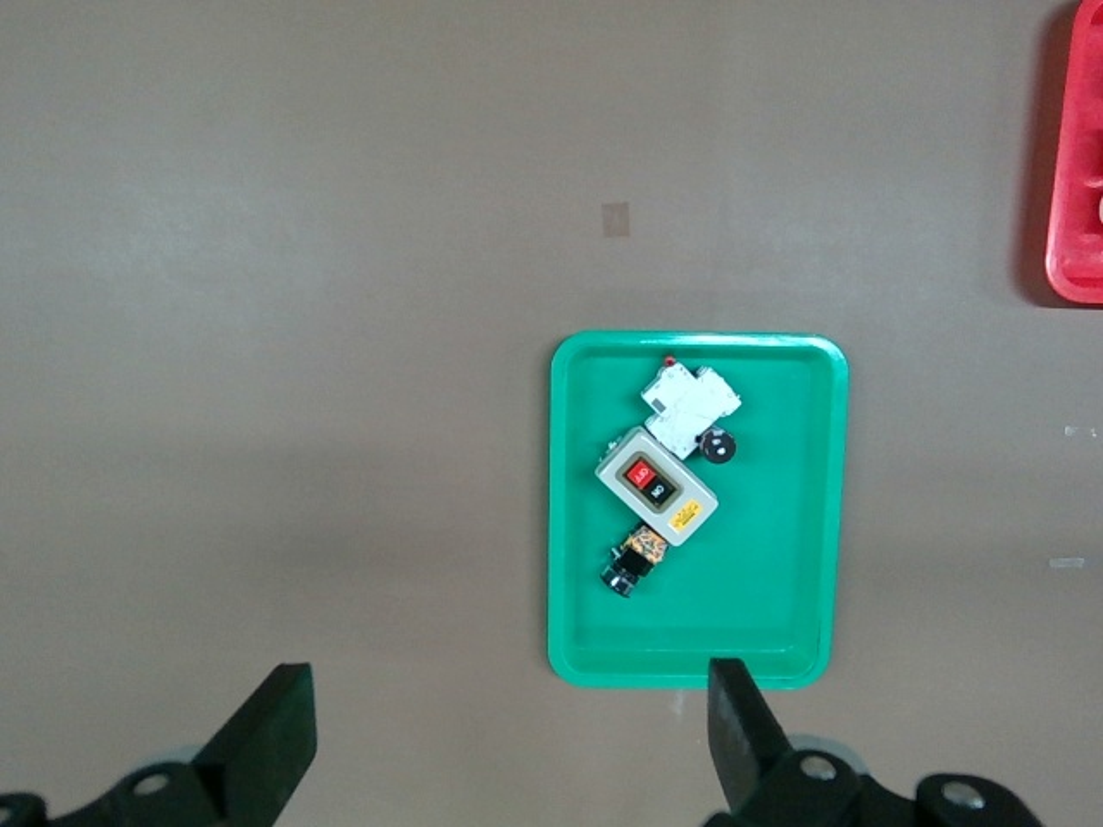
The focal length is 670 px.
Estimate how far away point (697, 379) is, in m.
0.58
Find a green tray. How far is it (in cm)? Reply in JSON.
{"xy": [745, 593], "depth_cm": 63.3}
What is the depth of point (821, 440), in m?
0.60
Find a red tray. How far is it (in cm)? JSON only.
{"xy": [1074, 250], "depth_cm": 59.1}
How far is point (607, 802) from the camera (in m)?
0.67
